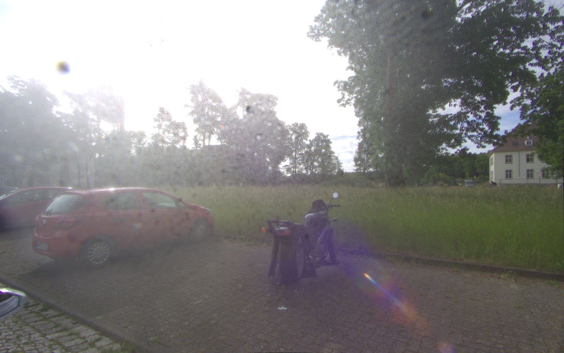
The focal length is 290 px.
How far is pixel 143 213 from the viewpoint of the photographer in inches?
245

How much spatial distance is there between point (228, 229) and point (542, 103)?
4841cm

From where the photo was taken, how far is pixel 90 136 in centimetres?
7365

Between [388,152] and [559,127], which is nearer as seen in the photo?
[388,152]

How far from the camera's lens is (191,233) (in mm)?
7318

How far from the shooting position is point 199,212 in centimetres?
759

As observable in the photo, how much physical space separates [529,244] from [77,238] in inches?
321

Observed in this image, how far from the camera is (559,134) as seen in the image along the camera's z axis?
125 ft

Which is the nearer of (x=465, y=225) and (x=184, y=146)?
(x=465, y=225)

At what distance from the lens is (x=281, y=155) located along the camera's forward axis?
5455 centimetres

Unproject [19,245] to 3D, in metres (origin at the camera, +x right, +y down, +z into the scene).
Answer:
(-6.95, 1.61, 7.62)

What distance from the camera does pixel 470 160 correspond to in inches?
1006

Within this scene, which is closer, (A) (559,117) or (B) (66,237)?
(B) (66,237)

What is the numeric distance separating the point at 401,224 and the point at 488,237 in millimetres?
1589

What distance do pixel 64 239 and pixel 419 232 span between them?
683cm

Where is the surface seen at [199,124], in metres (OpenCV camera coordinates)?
(-15.31, -10.23, 53.61)

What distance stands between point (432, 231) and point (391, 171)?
46.9 feet

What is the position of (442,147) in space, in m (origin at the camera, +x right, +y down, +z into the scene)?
(12.88, -2.67, 23.17)

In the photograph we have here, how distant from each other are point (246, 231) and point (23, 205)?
875cm

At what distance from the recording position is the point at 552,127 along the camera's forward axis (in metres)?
37.8

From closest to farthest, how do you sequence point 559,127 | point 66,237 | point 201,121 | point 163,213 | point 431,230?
point 66,237
point 431,230
point 163,213
point 559,127
point 201,121

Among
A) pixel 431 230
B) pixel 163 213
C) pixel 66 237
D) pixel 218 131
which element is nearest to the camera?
pixel 66 237

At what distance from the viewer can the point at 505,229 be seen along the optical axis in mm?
5543
